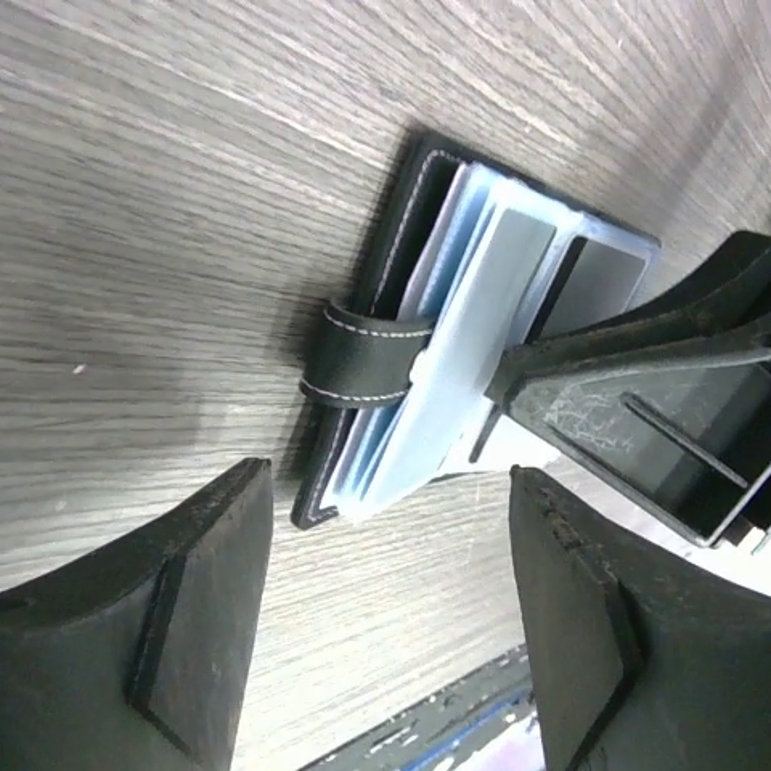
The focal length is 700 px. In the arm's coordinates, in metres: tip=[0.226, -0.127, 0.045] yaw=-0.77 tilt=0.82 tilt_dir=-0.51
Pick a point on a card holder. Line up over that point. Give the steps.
Card holder: pixel (363, 349)
Where the gripper would land: (287, 401)
Offset right in the picture ≈ 0.013 m
Offset up in the picture ≈ 0.015 m
Picture right, in the arm's axes = (cos(yaw), sin(yaw)) = (cos(-0.77), sin(-0.77)) = (0.718, -0.696)
Picture up, in the arm's axes = (-sin(yaw), cos(yaw)) = (0.696, 0.718)
Move = offset right * picture right + offset up * picture up = 0.013 * (0.718, -0.696) + 0.015 * (0.696, 0.718) = (0.020, 0.002) m
Target = tip + move = (0.226, -0.127) + (0.020, 0.002) = (0.246, -0.125) m
Length of the move = sqrt(0.020^2 + 0.002^2) = 0.02010 m
Lined up before moving (within 0.02 m)? 0.02010 >= 0.02, so no
